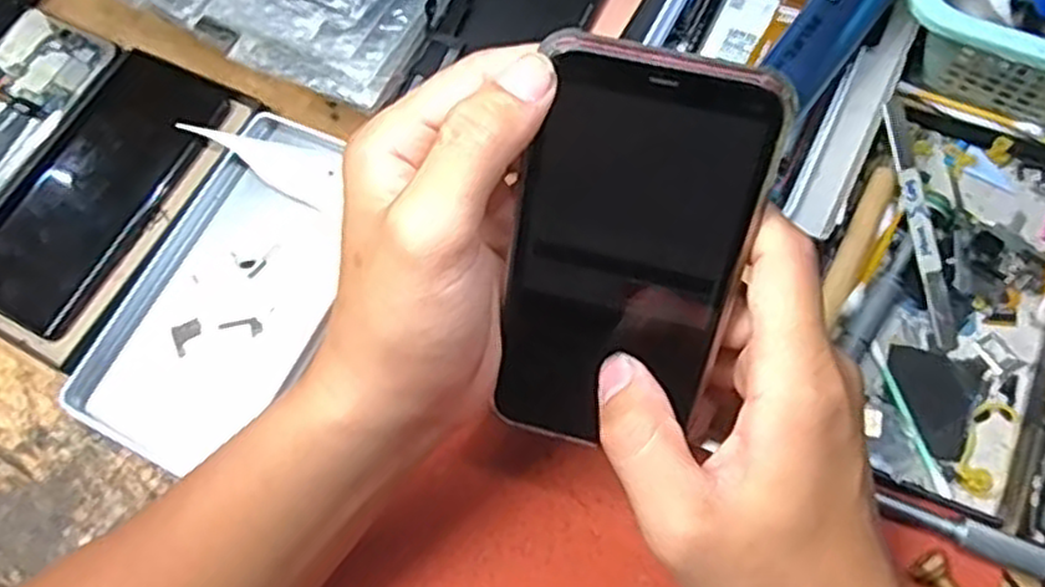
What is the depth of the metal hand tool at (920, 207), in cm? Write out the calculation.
Edges: (889, 102), (951, 351)
Actual size across the view ≈ 11.6 cm
Size in pixels = sqrt((951 - 889)^2 + (351 - 102)^2) = 257 px
Focal length ≈ 810 px
Distance = focal length * actual size / size in pixels = 810 * 11.6 / 257 = 36.6 cm
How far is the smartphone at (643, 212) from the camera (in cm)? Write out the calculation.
Edges: (672, 51), (594, 445)
Actual size across the view ≈ 13.7 cm
Size in pixels = sqrt((672 - 594)^2 + (445 - 51)^2) = 402 px
Distance = focal length * actual size / size in pixels = 810 * 13.7 / 402 = 27.6 cm
